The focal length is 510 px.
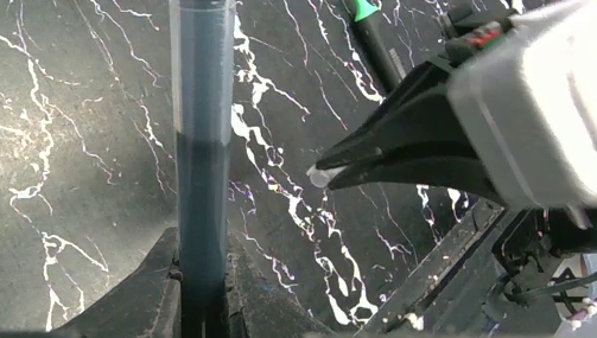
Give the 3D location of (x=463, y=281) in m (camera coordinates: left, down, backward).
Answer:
(-0.143, 0.100, -0.484)

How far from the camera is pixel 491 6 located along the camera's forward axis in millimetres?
606

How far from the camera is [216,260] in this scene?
0.100 meters

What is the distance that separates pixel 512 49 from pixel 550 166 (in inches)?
1.17

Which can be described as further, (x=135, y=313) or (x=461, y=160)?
(x=461, y=160)

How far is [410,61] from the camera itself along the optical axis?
19.32 inches

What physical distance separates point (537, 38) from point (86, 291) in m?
0.237

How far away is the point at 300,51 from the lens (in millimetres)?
404

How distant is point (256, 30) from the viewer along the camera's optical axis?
14.95 inches

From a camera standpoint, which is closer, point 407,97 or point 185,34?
point 185,34

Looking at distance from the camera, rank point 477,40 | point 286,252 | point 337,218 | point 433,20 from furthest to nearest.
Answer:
point 433,20, point 337,218, point 286,252, point 477,40

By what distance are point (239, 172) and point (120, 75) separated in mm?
101

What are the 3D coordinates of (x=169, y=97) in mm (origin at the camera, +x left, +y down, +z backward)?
(83, -46, -321)

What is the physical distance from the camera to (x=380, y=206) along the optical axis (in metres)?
0.428

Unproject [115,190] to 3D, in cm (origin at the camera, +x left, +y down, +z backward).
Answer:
(10.6, 1.2, -28.7)

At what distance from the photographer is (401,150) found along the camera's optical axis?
245 mm

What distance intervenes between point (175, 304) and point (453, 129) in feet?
0.474

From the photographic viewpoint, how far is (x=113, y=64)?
30.0cm

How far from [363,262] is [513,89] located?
290mm

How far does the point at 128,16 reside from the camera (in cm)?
31.3

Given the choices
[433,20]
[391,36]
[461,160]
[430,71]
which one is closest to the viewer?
[461,160]

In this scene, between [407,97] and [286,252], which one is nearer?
[407,97]

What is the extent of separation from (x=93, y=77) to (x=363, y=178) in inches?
6.51
